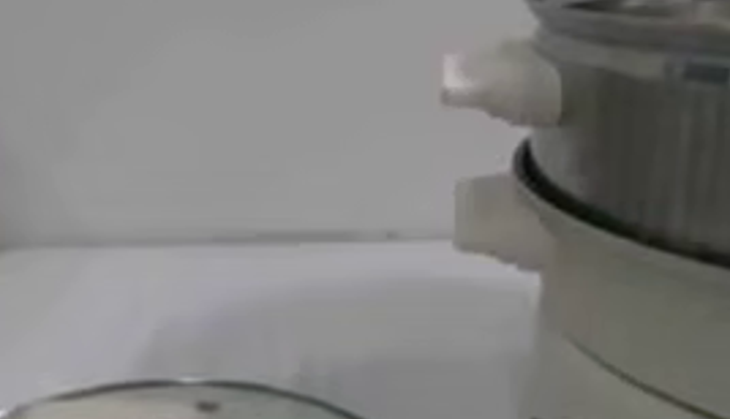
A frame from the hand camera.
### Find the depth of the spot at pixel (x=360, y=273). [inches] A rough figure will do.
About 26 in.

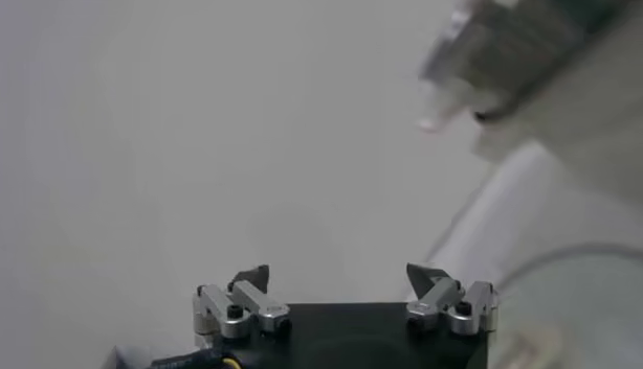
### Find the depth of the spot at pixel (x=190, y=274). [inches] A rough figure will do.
About 28 in.

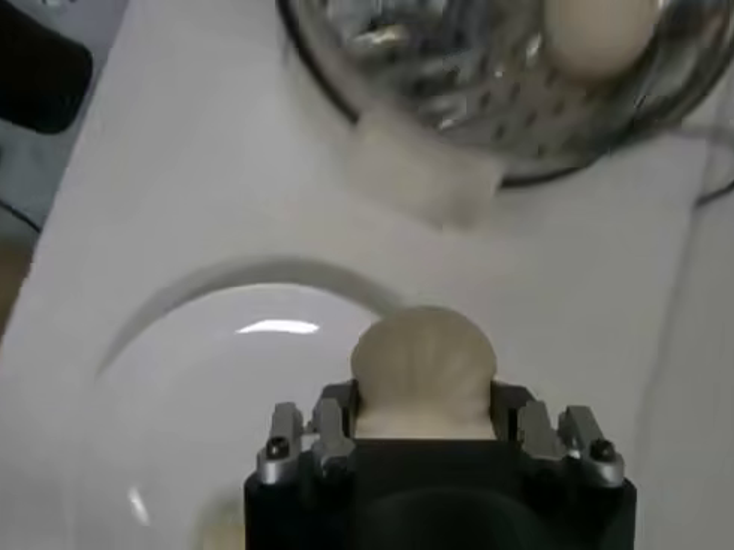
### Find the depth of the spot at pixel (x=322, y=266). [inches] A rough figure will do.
About 19 in.

